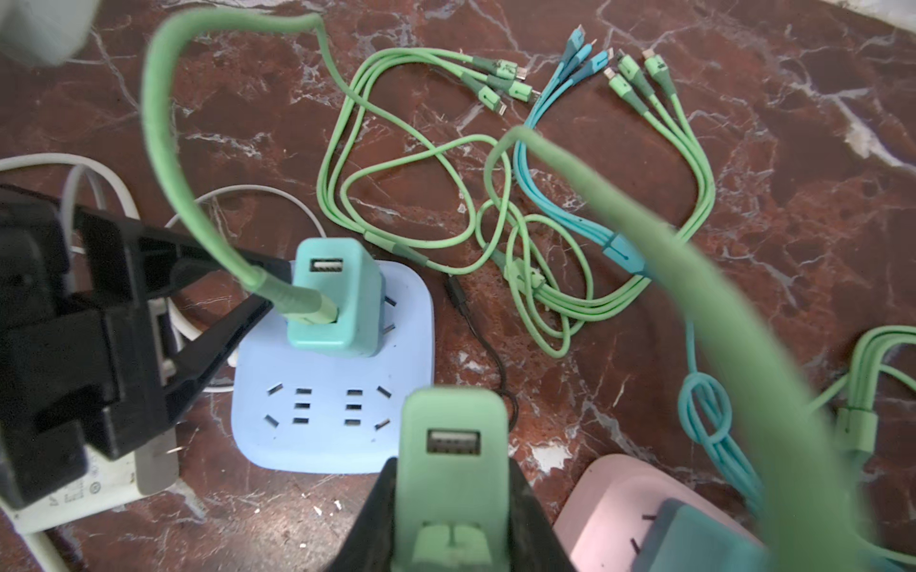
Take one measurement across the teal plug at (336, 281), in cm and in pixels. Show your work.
Physical size ≈ 4.1 cm
Edges: (333, 354), (339, 238)
Apparent size = √((339 - 333)² + (354 - 238)²) = 116 px
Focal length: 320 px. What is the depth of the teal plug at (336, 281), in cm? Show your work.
Distance = focal length × physical size / apparent size = 320 × 4.1 / 116 = 11.3 cm
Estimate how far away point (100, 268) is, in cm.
9.4
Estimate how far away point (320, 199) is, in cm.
20.7
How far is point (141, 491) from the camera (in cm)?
15.9
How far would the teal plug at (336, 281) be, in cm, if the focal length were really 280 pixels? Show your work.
Distance = focal length × physical size / apparent size = 280 × 4.1 / 116 = 9.9 cm
